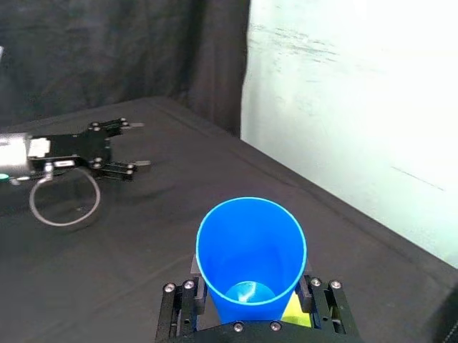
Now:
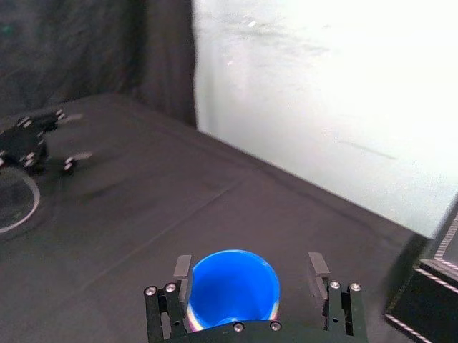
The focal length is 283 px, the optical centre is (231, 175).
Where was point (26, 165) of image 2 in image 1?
[93, 167]
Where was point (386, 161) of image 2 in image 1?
[433, 190]
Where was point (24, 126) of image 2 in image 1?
[93, 130]
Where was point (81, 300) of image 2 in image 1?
[134, 298]
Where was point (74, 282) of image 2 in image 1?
[128, 280]
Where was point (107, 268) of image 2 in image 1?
[158, 270]
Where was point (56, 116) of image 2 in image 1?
[120, 122]
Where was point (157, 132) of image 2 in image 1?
[204, 140]
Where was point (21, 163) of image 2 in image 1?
[90, 166]
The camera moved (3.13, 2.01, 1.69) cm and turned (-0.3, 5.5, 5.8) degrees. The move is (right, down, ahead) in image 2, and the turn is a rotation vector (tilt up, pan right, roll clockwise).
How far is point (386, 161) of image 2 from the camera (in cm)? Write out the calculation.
Same point in image 1: (433, 190)
Lens distortion: small
With the camera's turn undone = (433, 190) rotated by (0.3, -5.5, -5.8) degrees = (395, 170)
Disparity in x = 395 - 386 = 9 px, too small to triangulate
Depth by eye ≈ 62.1 cm
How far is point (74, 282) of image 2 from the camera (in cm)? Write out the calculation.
Same point in image 1: (128, 280)
Lens distortion: small
With the camera's turn undone = (128, 280) rotated by (0.3, -5.5, -5.8) degrees = (108, 294)
Disparity in x = 108 - 74 = 34 px
Pixels from centre = 108 - 231 = -123 px
Depth = (focal length × move right - pixels from centre × move ahead) / disparity = (283 × 3.13 - (-123) × 1.69) / 34 = (885.79 - (-207.87)) / 34 = 1093.66 / 34 = 32.2 cm
